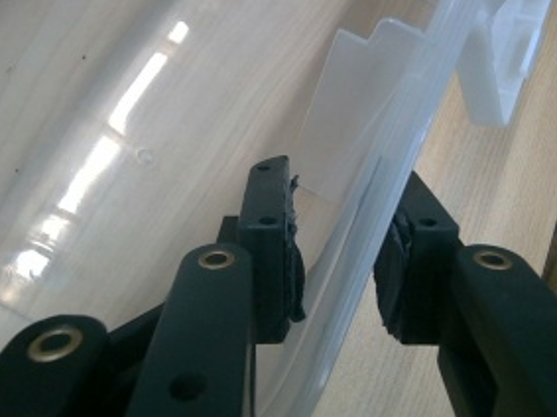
- between pixel (142, 199) and pixel (250, 284) which is further from camera
Reply in plain English.
- Pixel (142, 199) is the farther one.
- between pixel (138, 286) and pixel (160, 319) which is further from camera
Reply in plain English.
- Pixel (138, 286) is the farther one.
- between pixel (209, 2) and pixel (162, 246) which is further from camera
Reply in plain English.
- Pixel (209, 2) is the farther one.
